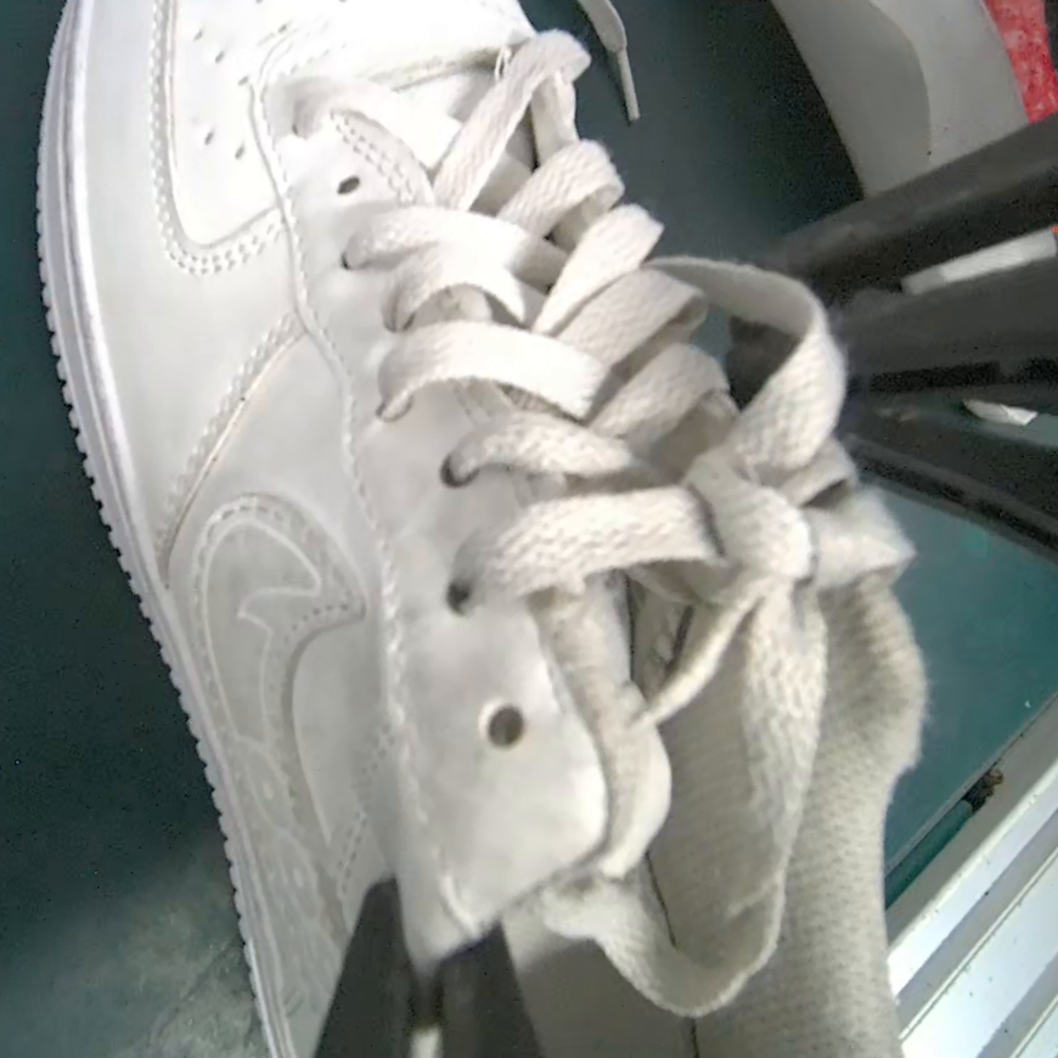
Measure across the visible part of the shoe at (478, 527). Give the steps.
Physical span: about 10.1 cm
Edges: (152, 628), (834, 418)
Span in the image = sqrt((834 - 152)^2 + (628 - 418)^2) = 714 px
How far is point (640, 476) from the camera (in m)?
0.102
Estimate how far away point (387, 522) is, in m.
0.102
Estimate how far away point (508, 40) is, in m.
0.150
